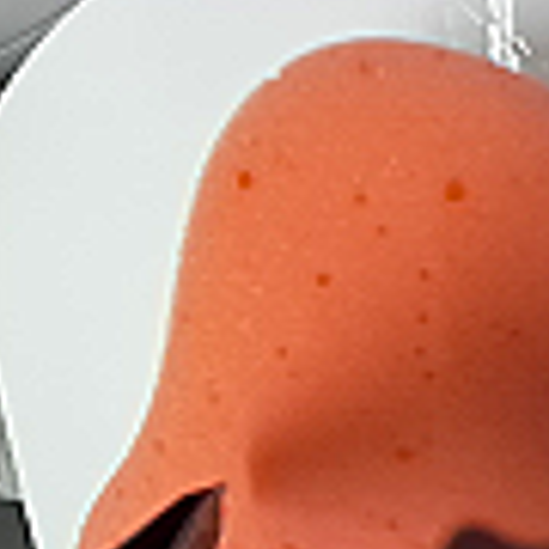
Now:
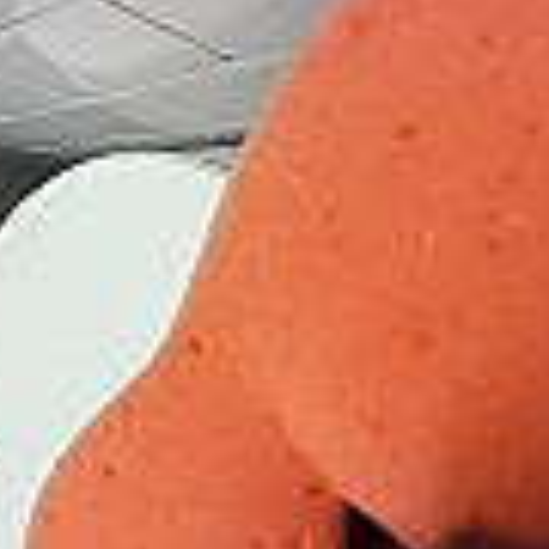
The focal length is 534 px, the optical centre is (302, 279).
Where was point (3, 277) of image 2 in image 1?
out of view
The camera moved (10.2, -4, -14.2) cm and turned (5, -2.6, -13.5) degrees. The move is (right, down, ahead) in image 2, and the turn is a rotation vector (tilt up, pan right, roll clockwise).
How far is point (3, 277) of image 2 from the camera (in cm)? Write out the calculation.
In image 1: out of view, so can't triangulate
Depth ≈ 49.9 cm
